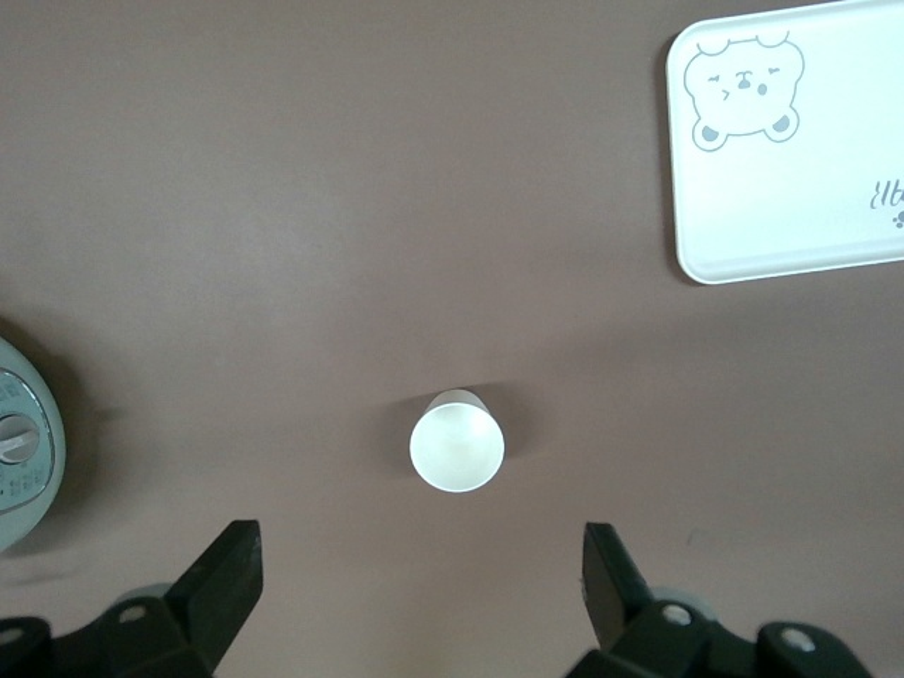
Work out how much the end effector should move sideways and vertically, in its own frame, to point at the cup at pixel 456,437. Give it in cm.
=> 1.0 cm to the right; 3.8 cm down.
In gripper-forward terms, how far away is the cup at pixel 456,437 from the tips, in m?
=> About 0.282 m.
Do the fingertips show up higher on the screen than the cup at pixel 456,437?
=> No.
